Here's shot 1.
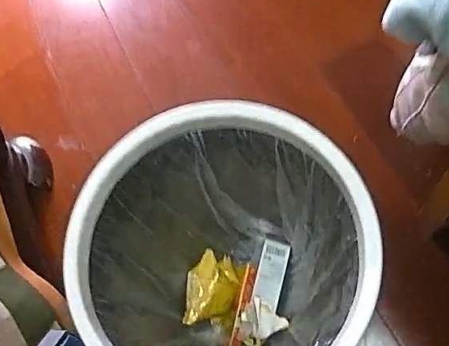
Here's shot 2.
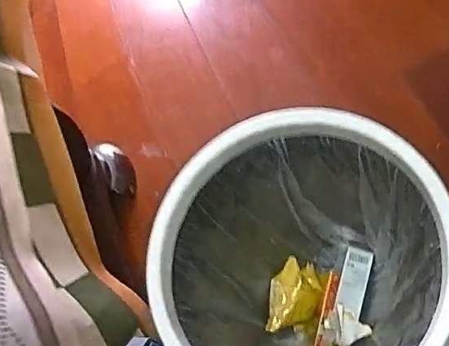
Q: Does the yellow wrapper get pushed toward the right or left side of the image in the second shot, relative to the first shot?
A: Right
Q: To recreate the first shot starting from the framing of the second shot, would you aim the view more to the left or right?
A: Right
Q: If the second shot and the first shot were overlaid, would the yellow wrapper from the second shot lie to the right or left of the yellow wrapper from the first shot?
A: Right
